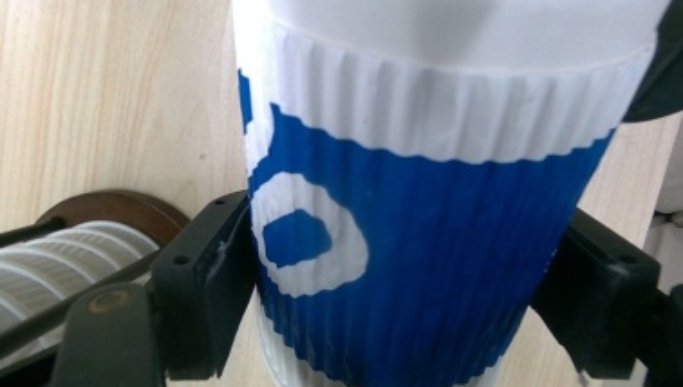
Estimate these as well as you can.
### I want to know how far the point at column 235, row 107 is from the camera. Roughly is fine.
That's 202 millimeters.

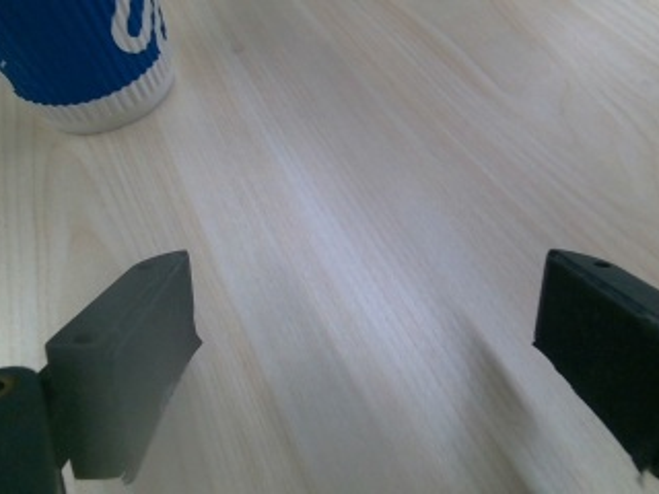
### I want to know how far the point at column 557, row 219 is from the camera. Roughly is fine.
That's 143 millimeters.

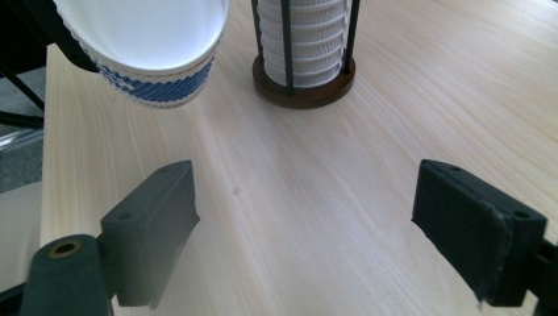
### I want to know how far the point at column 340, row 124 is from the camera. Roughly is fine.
That's 263 millimeters.

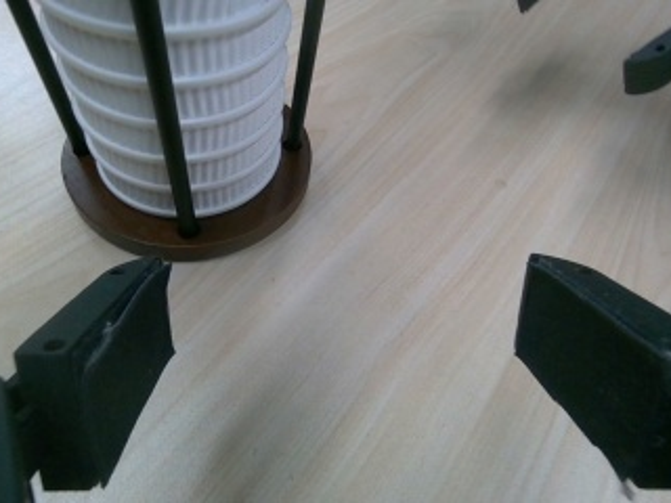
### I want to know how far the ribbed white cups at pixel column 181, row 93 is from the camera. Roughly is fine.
That's 130 millimeters.

